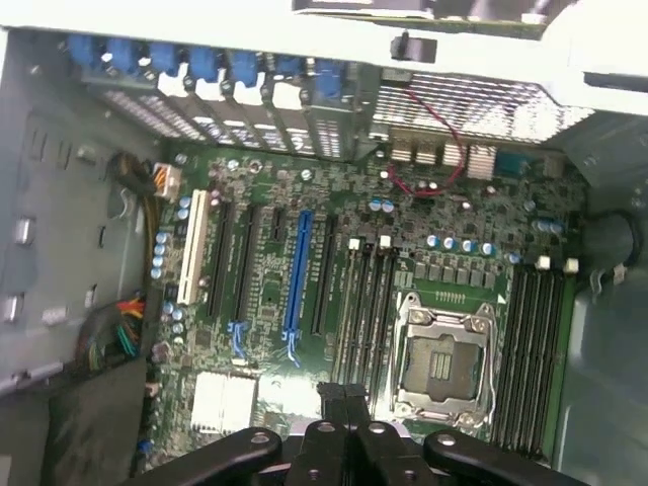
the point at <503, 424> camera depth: 11.6 in
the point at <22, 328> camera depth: 8.0 in
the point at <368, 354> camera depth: 11.8 in
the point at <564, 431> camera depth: 11.3 in
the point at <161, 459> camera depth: 12.2 in
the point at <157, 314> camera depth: 11.9 in
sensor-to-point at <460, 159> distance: 10.8 in
